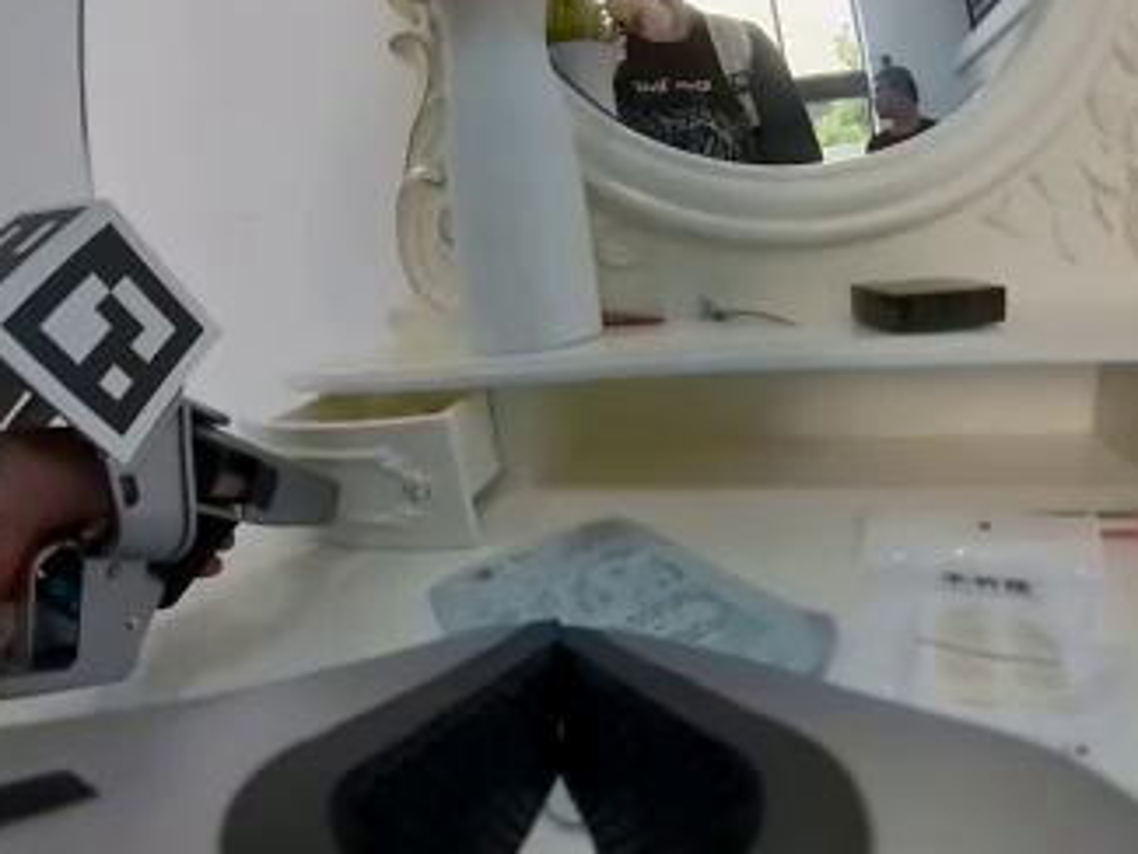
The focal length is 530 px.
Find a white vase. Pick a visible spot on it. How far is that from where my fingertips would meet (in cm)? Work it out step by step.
Where the fingertips would meet: at (554, 623), depth ≈ 10.7 cm
White vase: at (509, 145), depth ≈ 29.0 cm
Ahead = object depth - fingertip depth = 29.0 - 10.7 = 18.3 cm
Right of the fingertips ≈ -3.8 cm
Down from the fingertips ≈ -18.6 cm
Straight-line distance = √(ahead² + right² + down²) = √(18.3² + (-3.8)² + (-18.6)²) = 26.4 cm
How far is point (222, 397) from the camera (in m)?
0.622
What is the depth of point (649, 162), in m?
0.335
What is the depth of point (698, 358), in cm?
26.0
